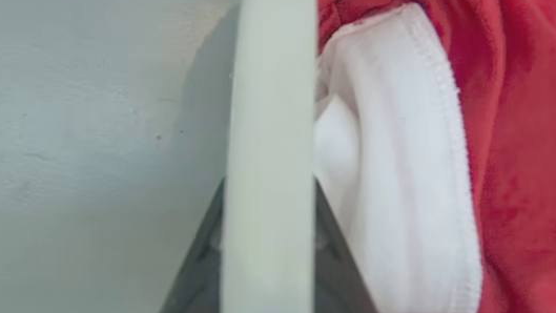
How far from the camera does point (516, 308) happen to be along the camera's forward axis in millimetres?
123

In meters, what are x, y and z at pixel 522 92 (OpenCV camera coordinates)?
(0.060, -0.016, 0.126)

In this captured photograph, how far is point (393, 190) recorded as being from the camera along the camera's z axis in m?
0.12

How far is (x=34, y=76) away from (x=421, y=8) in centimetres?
16.7

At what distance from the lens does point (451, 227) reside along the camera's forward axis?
4.69 inches

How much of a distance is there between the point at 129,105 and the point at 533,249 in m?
0.17

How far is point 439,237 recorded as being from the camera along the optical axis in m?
0.12

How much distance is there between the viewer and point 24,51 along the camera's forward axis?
0.22 metres

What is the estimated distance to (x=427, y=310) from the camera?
0.12 metres

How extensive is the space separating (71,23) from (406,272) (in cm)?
18.1

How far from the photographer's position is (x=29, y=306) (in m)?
0.21

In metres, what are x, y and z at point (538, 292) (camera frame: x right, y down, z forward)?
(0.062, 0.032, 0.121)

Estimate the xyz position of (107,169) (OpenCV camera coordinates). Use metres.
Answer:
(-0.074, 0.006, 0.222)

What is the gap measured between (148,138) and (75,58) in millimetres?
47

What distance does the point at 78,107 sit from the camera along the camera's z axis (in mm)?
221

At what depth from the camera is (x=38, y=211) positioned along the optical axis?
21.5 cm
